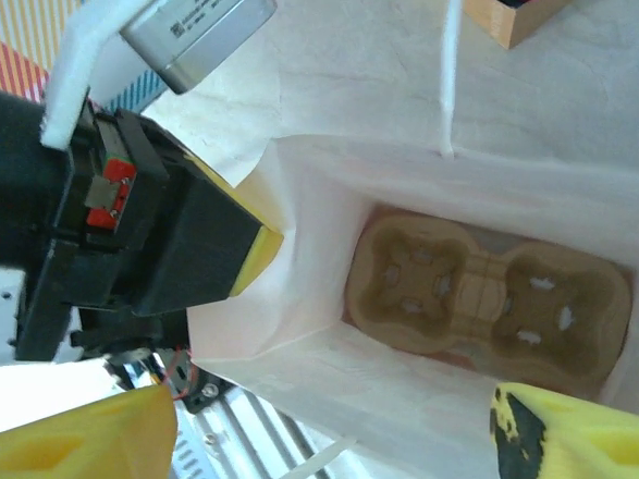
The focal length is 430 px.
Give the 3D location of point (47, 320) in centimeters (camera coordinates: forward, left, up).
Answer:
(12.4, 7.9, -2.4)

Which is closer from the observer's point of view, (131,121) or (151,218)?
(151,218)

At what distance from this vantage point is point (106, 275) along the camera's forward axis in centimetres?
12.8

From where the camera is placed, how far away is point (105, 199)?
0.12 m

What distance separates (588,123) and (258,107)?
1.125 feet

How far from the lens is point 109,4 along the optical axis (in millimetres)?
116

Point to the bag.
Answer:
(341,353)

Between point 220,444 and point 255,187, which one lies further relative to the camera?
point 220,444

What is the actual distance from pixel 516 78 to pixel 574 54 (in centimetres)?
5.6

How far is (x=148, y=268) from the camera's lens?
0.501ft

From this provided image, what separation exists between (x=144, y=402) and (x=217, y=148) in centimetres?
45.6

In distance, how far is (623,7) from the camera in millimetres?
406

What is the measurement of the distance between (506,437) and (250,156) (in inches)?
17.54

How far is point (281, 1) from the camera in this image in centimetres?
52.2

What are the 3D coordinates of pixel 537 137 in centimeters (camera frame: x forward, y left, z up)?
(40.5, -20.8, 9.7)

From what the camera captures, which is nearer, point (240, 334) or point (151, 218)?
point (151, 218)

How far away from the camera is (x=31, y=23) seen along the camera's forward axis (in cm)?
45.0

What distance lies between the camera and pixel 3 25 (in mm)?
437

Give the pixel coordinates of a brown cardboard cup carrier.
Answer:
(488, 298)
